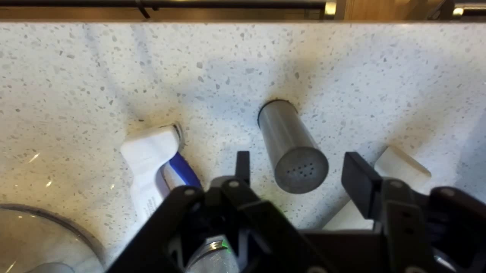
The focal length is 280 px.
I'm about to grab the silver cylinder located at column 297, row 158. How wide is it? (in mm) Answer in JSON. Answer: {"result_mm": 28}
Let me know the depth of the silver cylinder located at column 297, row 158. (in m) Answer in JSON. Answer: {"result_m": 0.156}
